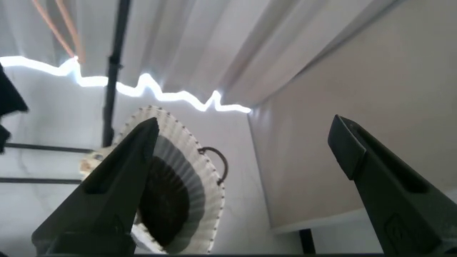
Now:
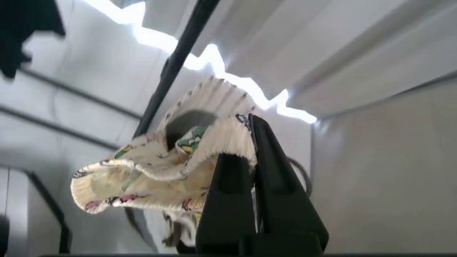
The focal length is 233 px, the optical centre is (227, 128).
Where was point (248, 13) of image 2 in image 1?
[162, 46]
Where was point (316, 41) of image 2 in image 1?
[219, 53]
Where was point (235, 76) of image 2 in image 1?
[171, 93]
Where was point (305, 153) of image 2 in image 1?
[248, 138]
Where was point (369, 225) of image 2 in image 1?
[301, 176]
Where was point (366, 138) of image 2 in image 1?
[285, 113]
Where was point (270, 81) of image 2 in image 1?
[200, 89]
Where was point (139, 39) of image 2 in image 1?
[82, 84]
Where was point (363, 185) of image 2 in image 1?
[291, 149]
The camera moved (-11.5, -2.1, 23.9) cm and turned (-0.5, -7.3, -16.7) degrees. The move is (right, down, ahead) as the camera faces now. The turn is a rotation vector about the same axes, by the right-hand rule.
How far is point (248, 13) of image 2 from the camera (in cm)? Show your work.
In image 1: (162, 46)
Lens distortion: small
With the camera's turn undone = (162, 46) rotated by (0.5, 7.3, 16.7) degrees = (218, 35)
Disparity in x = 218 - 248 = -30 px
Pixels from centre = 218 - 227 = -9 px
Depth = (focal length · move right - pixels from centre · move ahead) / disparity = (233 · (-11.5) - (-9) · 23.9) / (-30) = (-2679.5 - (-215.1)) / (-30) = -2464.4 / (-30) = 82.1 cm
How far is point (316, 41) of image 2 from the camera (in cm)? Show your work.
In image 1: (219, 53)
Lens distortion: small
With the camera's turn undone = (219, 53) rotated by (0.5, 7.3, 16.7) degrees = (271, 55)
Disparity in x = 271 - 316 = -45 px
Pixels from centre = 271 - 227 = 44 px
Depth = (focal length · move right - pixels from centre · move ahead) / disparity = (233 · (-11.5) - 44 · 23.9) / (-45) = (-2679.5 - 1051.6) / (-45) = -3731.1 / (-45) = 82.9 cm
